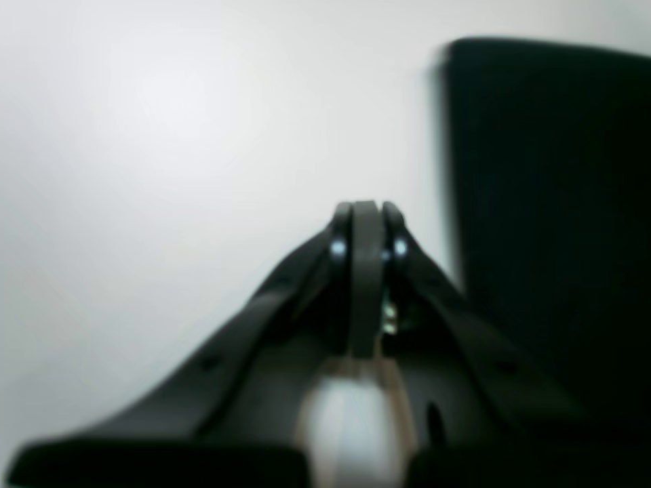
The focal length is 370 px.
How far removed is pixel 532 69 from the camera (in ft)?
0.517

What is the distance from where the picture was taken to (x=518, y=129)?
0.155 m

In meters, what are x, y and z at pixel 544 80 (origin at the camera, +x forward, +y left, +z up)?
(0.158, -0.099, 0.074)

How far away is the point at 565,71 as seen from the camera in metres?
0.160

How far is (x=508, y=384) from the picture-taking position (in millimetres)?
56

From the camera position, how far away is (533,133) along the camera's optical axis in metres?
0.155

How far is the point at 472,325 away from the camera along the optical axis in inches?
2.78

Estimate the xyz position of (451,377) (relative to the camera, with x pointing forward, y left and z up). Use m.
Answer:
(0.068, -0.024, -0.026)

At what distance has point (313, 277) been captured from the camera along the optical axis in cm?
9.0

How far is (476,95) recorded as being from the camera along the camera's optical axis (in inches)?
6.00

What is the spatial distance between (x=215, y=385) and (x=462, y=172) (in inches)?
5.05

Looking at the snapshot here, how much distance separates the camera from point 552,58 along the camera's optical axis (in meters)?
0.159

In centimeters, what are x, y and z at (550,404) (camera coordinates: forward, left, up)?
(5.3, -3.4, -2.4)
